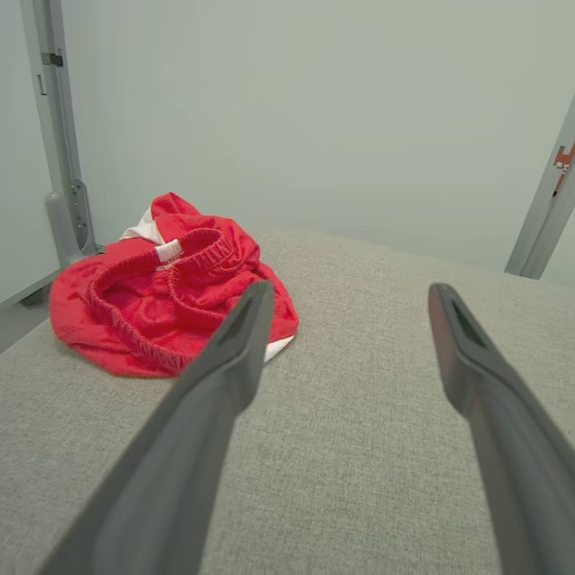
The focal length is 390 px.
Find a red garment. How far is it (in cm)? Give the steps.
Location: (141, 308)
Endpoints: (100, 365), (256, 243)
Size in the image = √((256 - 100)² + (365 - 243)²) = 198 px
True size ≈ 14.9 cm
Distance = focal length × true size / size in the image = 390 × 14.9 / 198 = 29.3 cm
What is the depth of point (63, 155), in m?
0.82
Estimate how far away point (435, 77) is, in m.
0.67
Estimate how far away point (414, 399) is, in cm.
27.2
